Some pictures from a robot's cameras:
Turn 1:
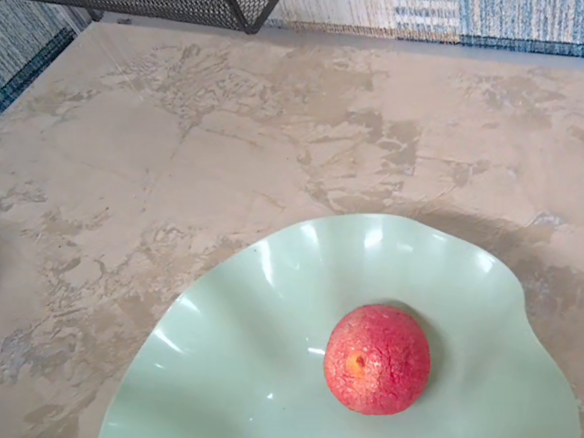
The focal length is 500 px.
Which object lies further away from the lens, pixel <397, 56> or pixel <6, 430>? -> pixel <397, 56>
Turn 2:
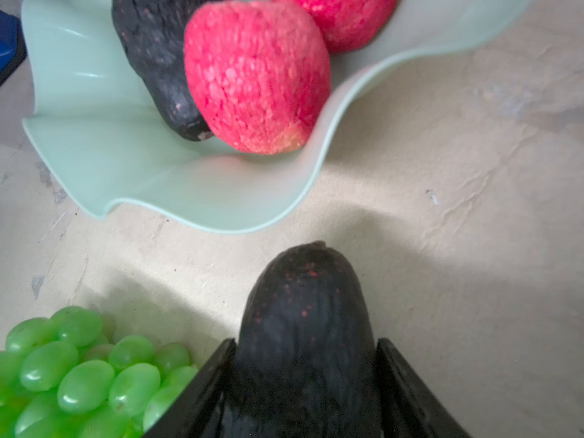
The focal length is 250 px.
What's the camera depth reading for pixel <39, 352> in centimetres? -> 11.6 cm
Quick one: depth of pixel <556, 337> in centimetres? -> 8.1 cm
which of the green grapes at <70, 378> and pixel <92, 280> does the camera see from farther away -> pixel <92, 280>
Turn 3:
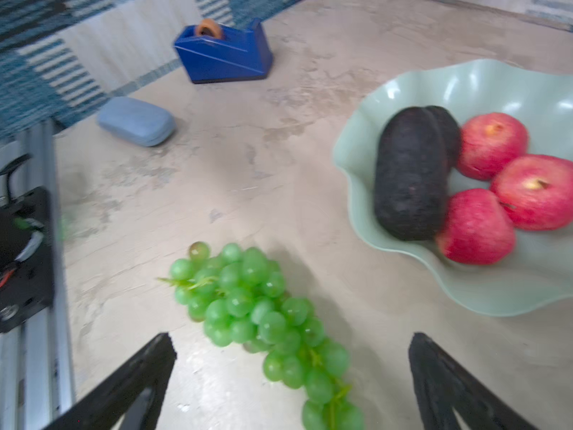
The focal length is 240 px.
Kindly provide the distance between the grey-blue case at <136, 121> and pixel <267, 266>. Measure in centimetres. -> 31.8 cm
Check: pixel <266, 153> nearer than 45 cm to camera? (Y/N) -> Y
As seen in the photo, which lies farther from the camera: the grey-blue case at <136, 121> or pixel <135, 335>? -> the grey-blue case at <136, 121>
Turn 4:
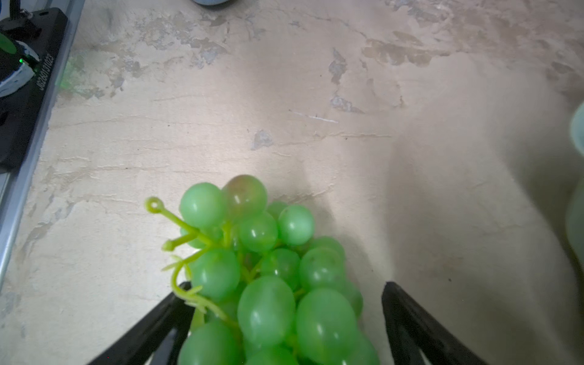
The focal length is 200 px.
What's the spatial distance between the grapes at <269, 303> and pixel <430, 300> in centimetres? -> 10.0 cm
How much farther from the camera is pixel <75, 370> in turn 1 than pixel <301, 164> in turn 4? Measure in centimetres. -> 24.1 cm
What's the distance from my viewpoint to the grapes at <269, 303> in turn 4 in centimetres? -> 6.1 cm
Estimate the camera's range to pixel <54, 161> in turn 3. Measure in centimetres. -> 41.0 cm
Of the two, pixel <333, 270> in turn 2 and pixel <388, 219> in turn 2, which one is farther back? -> pixel <388, 219> in turn 2
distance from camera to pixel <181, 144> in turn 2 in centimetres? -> 13.4 cm
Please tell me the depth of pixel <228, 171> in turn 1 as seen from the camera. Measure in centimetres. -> 45.9 cm
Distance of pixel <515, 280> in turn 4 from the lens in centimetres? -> 11.2 cm
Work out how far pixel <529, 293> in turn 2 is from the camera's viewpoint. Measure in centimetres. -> 8.6 cm
